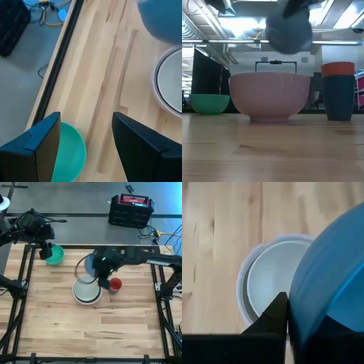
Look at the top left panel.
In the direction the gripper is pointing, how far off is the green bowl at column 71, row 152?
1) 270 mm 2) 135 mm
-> 1)
